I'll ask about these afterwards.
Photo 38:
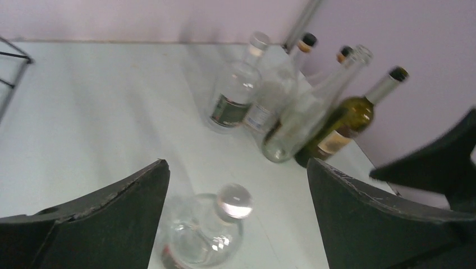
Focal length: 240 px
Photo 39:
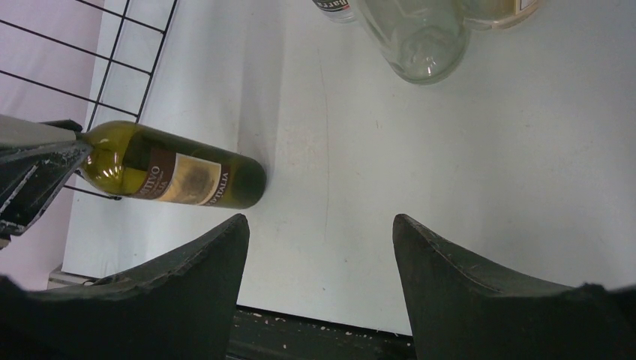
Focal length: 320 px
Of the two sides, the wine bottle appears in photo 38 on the right.
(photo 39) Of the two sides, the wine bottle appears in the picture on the left.
